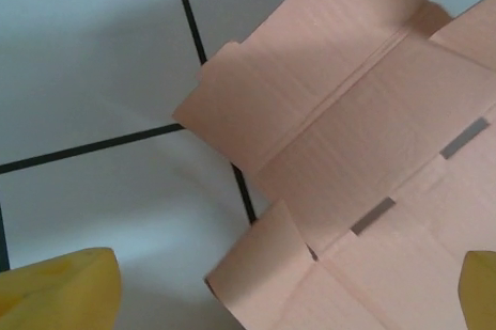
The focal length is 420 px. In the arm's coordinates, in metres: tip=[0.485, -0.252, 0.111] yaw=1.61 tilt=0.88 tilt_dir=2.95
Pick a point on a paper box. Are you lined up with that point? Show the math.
Paper box: pixel (409, 138)
Where the gripper would land if it went straight down: (251, 276)
Offset right in the picture ≈ 0.056 m
Offset up in the picture ≈ 0.049 m
Picture right, in the arm's axes = (cos(yaw), sin(yaw)) = (cos(1.61), sin(1.61)) = (-0.039, 0.999)
Picture up, in the arm's axes = (-sin(yaw), cos(yaw)) = (-0.999, -0.039)
Move = offset right · picture right + offset up · picture up = 0.056 · (-0.039, 0.999) + 0.049 · (-0.999, -0.039) = (-0.051, 0.054) m
New position = tip + move = (0.485, -0.252) + (-0.051, 0.054) = (0.434, -0.198) m
Distance to move = √((-0.051)² + 0.054²) = 0.074 m
Lined up (within 0.02 m)? 0.074 ≥ 0.02, so no
